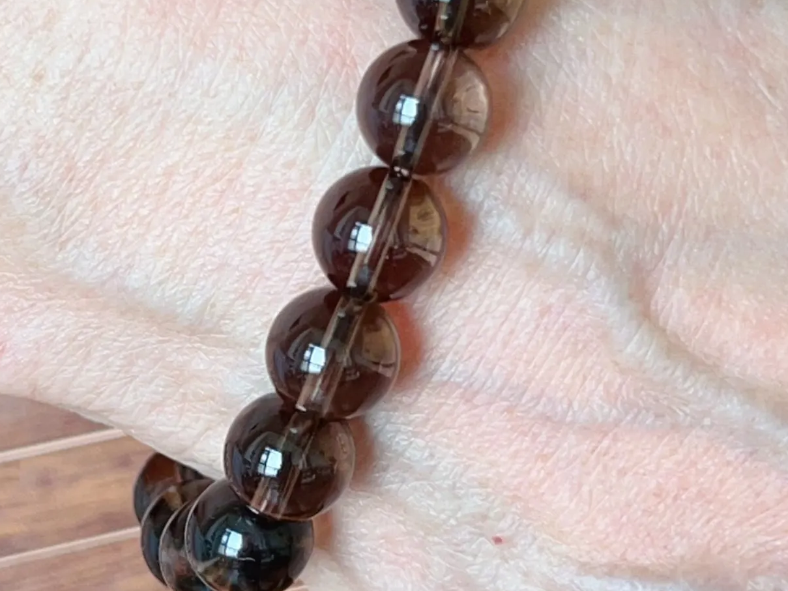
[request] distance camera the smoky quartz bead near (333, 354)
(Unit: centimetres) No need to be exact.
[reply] 21 cm
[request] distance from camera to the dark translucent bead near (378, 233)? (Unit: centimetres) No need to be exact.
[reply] 21 cm
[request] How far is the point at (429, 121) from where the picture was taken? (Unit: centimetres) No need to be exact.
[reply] 21 cm
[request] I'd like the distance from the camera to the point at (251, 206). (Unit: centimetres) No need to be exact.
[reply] 21 cm
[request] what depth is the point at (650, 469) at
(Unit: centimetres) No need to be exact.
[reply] 22 cm
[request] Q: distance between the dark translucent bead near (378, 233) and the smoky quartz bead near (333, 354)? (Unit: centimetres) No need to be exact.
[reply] 1 cm
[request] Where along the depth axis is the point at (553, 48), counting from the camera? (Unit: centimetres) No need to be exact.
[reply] 22 cm
